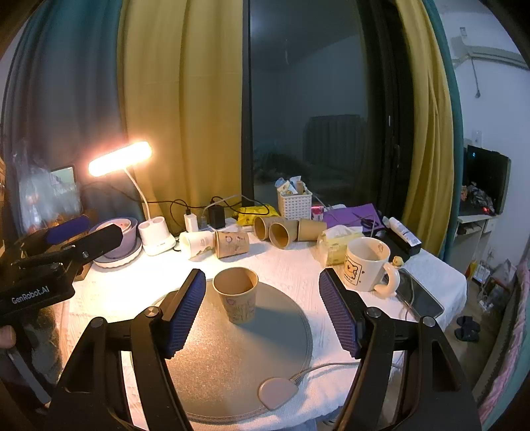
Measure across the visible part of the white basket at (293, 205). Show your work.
Physical size: about 10.5 cm
Edge pixels: (278, 204), (311, 203)
Apparent size = sqrt((311 - 278)^2 + (204 - 203)^2) = 33 px
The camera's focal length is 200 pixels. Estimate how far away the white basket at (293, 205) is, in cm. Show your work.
Depth = focal length * physical size / apparent size = 200 * 10.5 / 33 = 63.6 cm
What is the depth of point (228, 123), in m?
0.531
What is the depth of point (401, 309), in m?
0.302
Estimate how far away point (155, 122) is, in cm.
47.7
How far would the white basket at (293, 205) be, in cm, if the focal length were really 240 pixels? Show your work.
Depth = focal length * physical size / apparent size = 240 * 10.5 / 33 = 76.4 cm
